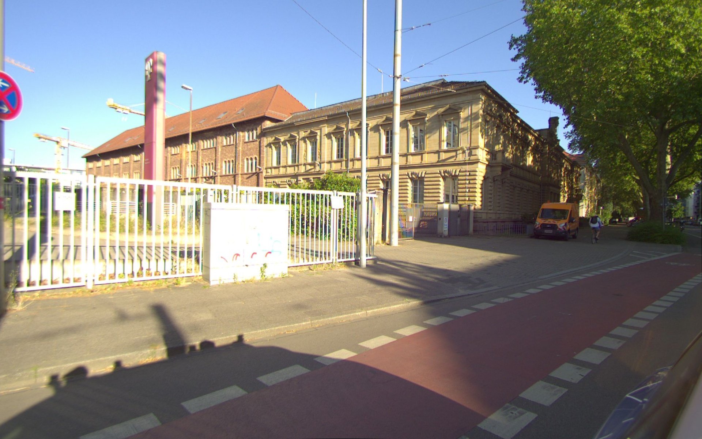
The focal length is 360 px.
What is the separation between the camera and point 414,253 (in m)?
13.2

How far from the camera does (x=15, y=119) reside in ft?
15.7

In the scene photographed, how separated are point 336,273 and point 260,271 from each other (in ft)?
6.12

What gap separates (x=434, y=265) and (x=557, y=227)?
1675 centimetres

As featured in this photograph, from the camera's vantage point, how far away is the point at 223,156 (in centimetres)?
4590

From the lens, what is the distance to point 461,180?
26.2 metres

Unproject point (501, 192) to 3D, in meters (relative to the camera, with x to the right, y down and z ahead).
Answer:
(12.53, -1.72, 29.23)

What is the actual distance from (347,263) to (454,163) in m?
19.2

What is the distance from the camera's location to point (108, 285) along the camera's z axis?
20.6ft

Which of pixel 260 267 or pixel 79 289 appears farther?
pixel 260 267

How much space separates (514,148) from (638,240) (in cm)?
1307

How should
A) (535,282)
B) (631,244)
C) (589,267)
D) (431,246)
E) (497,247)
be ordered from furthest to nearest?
(631,244) > (497,247) > (431,246) > (589,267) > (535,282)

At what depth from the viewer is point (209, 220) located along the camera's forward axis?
7.07 meters

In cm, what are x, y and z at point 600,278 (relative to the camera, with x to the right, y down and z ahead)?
(635, 152, 906)

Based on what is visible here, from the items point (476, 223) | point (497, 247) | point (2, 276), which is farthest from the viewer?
point (476, 223)

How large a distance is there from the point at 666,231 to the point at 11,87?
102 ft

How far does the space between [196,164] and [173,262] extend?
46.1m

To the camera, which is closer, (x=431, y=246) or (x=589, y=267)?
(x=589, y=267)

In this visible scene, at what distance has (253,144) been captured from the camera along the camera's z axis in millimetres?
42124

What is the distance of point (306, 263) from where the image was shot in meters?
9.01

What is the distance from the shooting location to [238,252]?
7.27 meters

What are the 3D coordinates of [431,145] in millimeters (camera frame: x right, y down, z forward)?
(6520, -5155, 27801)

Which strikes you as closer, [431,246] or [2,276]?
[2,276]
